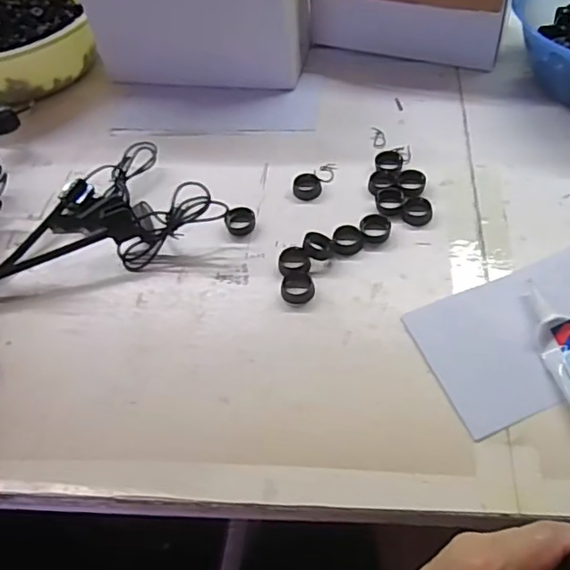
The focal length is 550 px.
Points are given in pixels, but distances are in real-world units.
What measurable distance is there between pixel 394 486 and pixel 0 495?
0.274 meters

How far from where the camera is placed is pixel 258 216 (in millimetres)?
542

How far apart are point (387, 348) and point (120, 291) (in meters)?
0.243

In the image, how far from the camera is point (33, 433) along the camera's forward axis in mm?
428

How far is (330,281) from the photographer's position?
481mm

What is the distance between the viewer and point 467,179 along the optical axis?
1.761 ft

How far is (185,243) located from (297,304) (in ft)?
0.438

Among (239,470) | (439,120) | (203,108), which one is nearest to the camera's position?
(239,470)

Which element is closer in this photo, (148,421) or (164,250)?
(148,421)

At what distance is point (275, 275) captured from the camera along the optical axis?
49.5 cm

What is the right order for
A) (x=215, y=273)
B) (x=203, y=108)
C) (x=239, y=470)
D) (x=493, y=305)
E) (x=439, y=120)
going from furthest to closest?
1. (x=203, y=108)
2. (x=439, y=120)
3. (x=215, y=273)
4. (x=493, y=305)
5. (x=239, y=470)

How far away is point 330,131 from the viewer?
611 millimetres

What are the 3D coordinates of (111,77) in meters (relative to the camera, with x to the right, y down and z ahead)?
(-0.213, -0.259, 0.709)

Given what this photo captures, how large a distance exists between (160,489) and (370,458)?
0.477 feet

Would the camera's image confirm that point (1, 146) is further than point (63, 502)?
Yes

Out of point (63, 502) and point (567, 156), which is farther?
point (567, 156)

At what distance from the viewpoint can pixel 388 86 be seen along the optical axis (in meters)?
0.650

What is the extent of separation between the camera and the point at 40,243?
0.553 m

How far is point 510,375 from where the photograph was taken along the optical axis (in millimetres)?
404

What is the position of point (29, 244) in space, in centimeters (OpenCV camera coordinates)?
(-23.7, -3.8, 54.6)

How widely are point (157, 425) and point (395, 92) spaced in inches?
17.84

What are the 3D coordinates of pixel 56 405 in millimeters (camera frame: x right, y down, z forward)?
(-168, 90, 436)

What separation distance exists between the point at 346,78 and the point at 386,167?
18.3 cm
